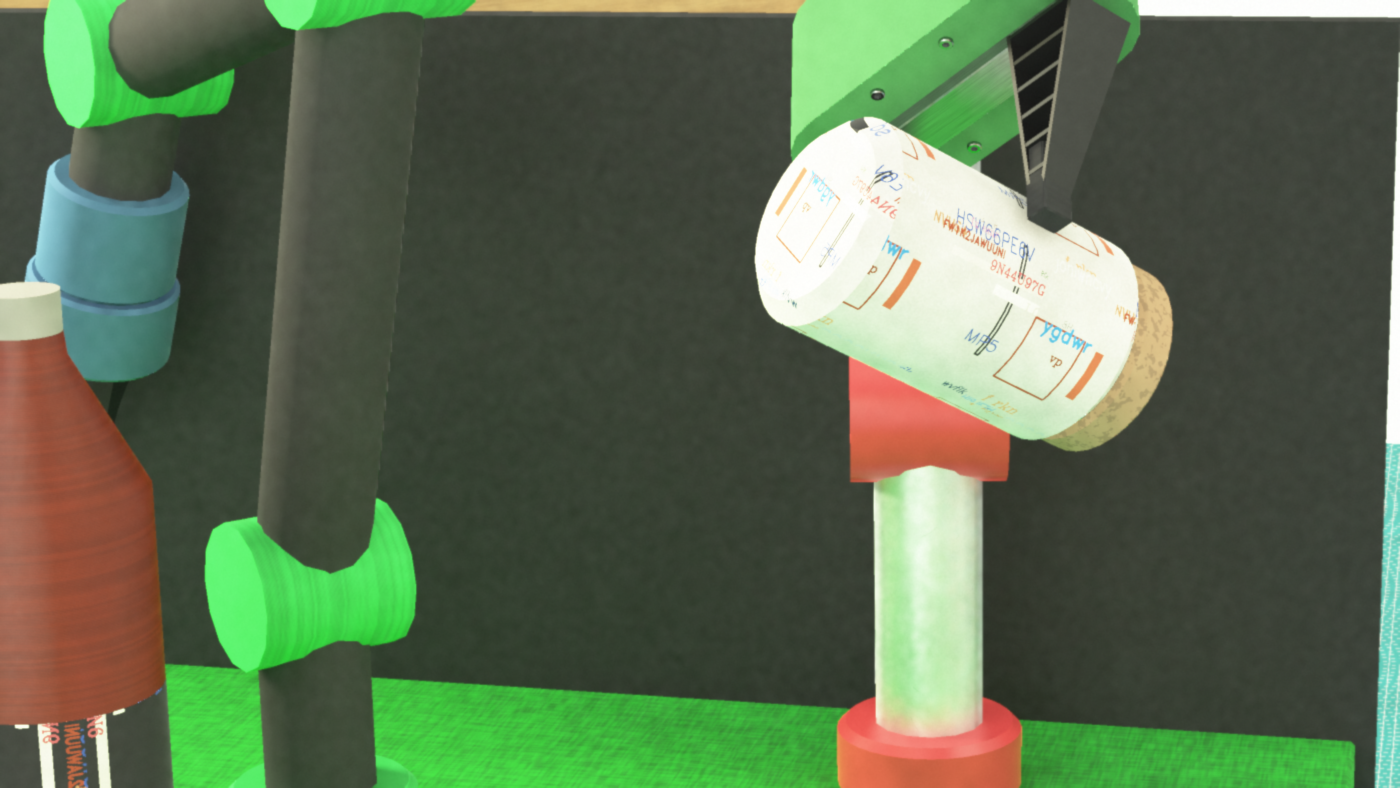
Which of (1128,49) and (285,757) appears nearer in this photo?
(1128,49)

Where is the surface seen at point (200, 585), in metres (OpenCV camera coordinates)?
(-0.274, 0.105, 1.630)

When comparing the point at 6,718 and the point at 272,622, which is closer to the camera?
the point at 6,718

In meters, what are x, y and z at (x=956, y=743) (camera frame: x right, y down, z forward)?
(0.121, 0.165, 1.401)

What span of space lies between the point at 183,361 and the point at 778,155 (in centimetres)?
35.2

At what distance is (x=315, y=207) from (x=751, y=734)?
1.393ft

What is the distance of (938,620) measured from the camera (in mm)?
1396

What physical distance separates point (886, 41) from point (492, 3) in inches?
168.54

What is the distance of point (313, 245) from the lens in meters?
1.240

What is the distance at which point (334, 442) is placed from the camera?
128.4 centimetres

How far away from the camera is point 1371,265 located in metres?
1.430

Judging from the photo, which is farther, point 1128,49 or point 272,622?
point 272,622

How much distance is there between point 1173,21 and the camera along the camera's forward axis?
4.677 ft

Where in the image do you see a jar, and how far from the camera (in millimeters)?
[960,288], 899 millimeters

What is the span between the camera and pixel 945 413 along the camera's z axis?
136.4 centimetres

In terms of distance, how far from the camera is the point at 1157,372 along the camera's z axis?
3.091 feet

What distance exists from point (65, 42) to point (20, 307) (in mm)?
397

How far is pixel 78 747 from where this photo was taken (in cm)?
111.1
